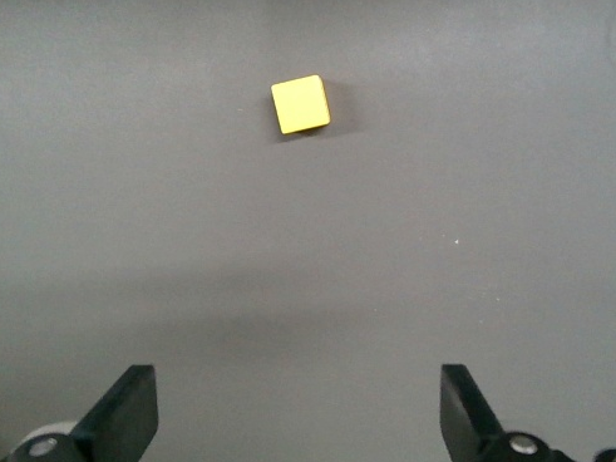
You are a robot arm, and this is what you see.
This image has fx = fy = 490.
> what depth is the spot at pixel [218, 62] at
The spot at pixel [218, 62] has a depth from the camera of 529 millimeters.
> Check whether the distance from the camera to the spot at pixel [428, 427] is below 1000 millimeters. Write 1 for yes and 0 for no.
1
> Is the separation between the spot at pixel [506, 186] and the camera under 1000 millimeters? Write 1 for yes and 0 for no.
1
